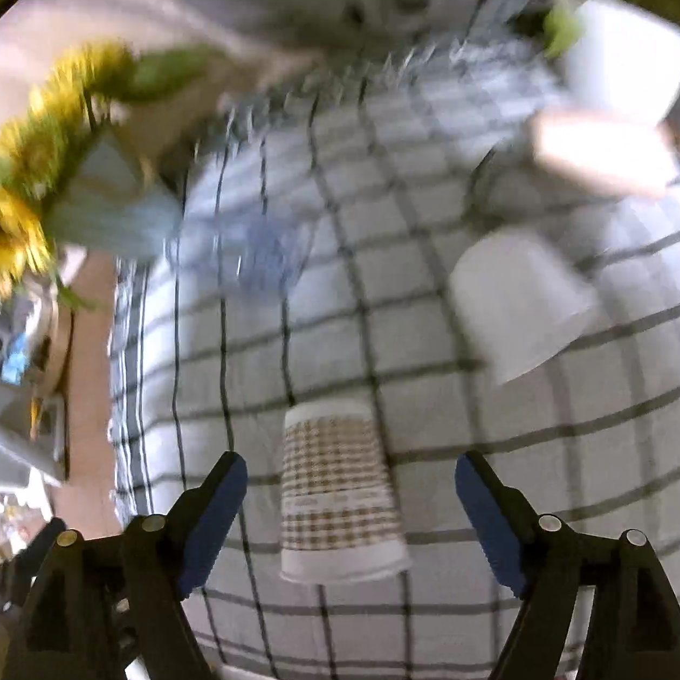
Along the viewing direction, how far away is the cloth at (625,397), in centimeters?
approx. 15.0 cm
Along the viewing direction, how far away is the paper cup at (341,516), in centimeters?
approx. 14.7 cm
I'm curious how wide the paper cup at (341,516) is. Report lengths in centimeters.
approx. 5.9 cm
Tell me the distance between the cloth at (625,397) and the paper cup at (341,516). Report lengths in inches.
approx. 7.1 in
